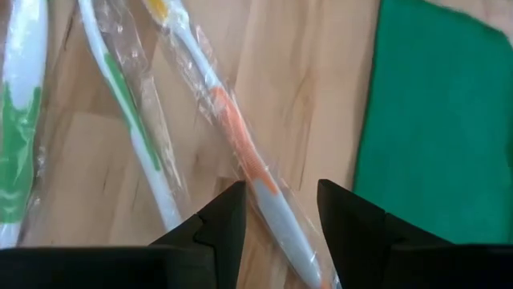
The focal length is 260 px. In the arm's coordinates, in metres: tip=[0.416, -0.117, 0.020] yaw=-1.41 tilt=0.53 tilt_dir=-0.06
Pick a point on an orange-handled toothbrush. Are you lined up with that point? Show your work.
Orange-handled toothbrush: at (240, 144)
Where the gripper would land: (276, 187)
Error right in the image ≈ -0.019 m
Error up in the image ≈ 0.021 m
Image right, in the arm's axes = (cos(yaw), sin(yaw)) = (cos(-1.41), sin(-1.41)) = (0.160, -0.987)
Image up, in the arm's axes = (-sin(yaw), cos(yaw)) = (0.987, 0.160)
Move = error right × image right + error up × image up = -0.019 × (0.160, -0.987) + 0.021 × (0.987, 0.160) = (0.018, 0.022) m
Target = tip + move = (0.416, -0.117) + (0.018, 0.022) = (0.434, -0.095) m
Length of the move = √(0.018² + 0.022²) = 0.028 m
Lined up (within 0.02 m)? 0.028 ≥ 0.02, so no
